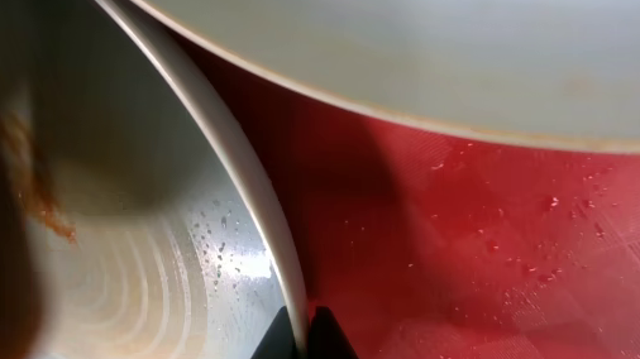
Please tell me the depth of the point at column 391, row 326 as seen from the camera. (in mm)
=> approx. 101 millimeters
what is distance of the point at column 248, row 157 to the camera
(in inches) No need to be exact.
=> approx. 3 inches
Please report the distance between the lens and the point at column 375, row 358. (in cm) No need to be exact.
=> approx. 11 centimeters
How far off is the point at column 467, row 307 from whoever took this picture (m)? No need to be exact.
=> approx. 0.09 meters
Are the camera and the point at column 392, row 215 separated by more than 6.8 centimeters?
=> yes
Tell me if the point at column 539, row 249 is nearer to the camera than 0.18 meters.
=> yes
